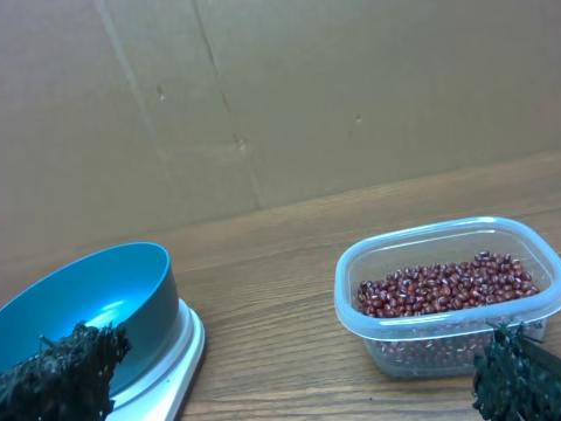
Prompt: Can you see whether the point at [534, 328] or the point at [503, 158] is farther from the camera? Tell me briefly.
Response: That's the point at [503, 158].

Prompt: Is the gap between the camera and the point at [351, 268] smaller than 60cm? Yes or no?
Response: yes

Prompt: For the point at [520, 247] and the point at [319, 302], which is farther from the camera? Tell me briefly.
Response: The point at [319, 302] is farther.

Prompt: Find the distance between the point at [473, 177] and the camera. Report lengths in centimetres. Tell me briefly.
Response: 54.3cm.

